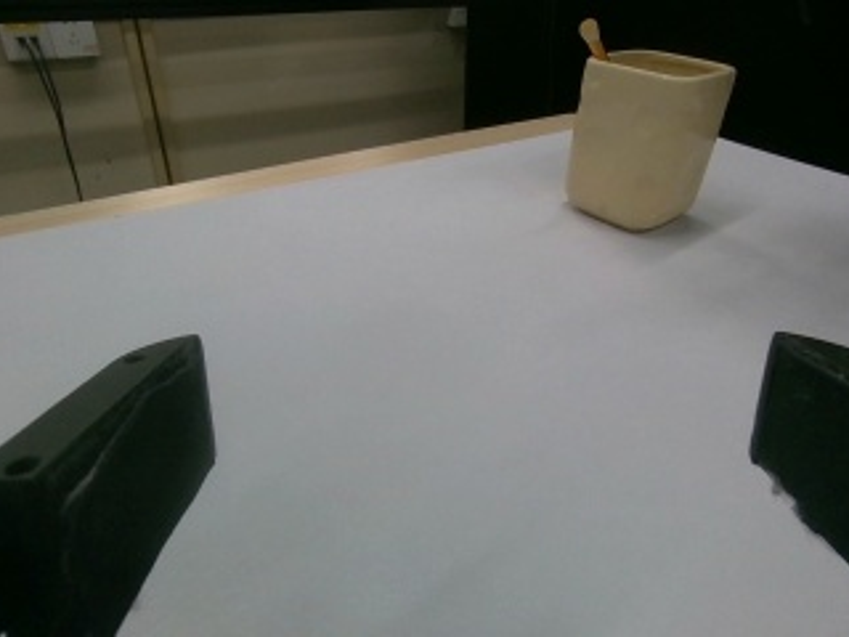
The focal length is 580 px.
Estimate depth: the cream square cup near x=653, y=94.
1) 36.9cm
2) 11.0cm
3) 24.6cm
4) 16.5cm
1) 36.9cm
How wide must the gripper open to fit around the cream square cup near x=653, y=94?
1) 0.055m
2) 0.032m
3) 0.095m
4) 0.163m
3) 0.095m
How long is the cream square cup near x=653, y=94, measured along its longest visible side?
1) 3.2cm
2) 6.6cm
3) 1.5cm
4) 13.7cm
4) 13.7cm
